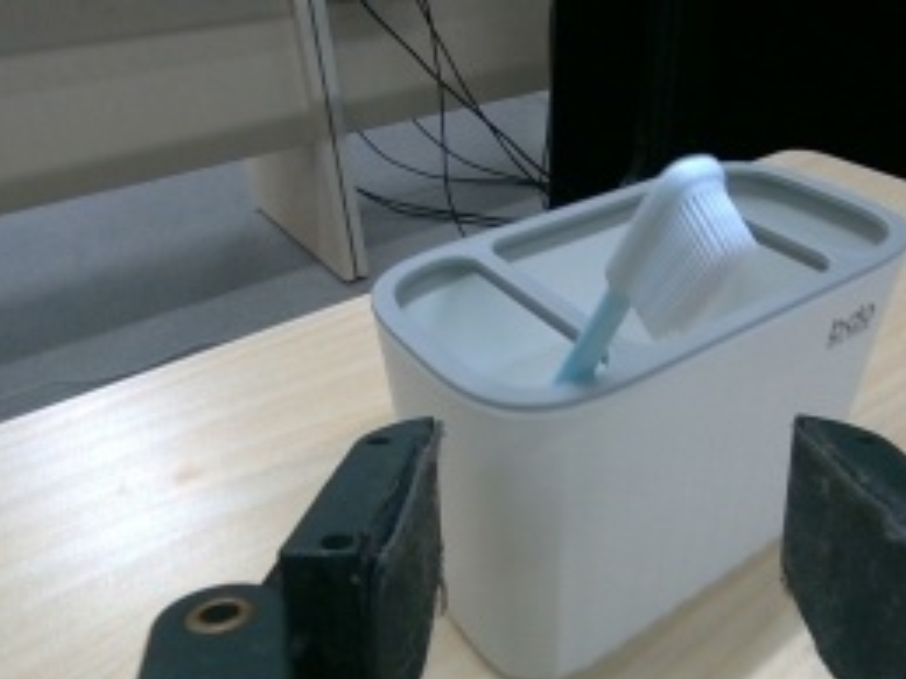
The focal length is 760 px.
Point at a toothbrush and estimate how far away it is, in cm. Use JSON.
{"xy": [687, 243], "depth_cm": 13.1}
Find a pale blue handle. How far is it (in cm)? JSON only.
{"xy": [589, 348], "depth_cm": 16.1}
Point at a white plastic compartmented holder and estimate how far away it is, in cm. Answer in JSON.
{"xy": [613, 474], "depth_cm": 17.7}
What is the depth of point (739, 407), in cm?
19.7
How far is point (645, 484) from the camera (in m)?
0.19
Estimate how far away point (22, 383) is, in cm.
145.5
